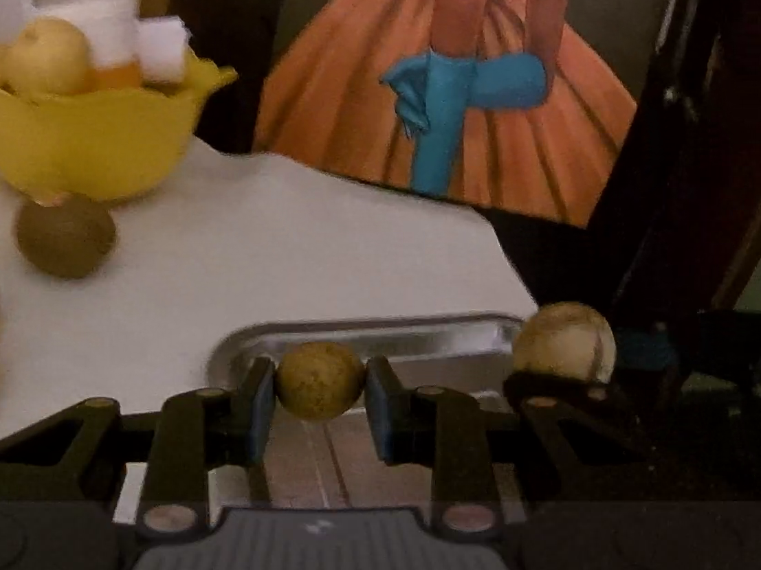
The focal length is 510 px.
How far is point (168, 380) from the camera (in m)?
0.230
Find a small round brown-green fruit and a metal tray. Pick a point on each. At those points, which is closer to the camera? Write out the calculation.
Small round brown-green fruit: pixel (320, 376), depth: about 14.3 cm
Metal tray: pixel (316, 466), depth: about 20.5 cm
Compare the depths: 14.3 < 20.5
Closer to the camera: small round brown-green fruit
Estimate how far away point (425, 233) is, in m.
0.437
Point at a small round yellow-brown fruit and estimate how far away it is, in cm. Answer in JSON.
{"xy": [568, 339], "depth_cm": 18.7}
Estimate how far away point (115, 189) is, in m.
0.338
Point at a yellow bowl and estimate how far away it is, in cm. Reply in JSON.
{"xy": [102, 143], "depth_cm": 29.9}
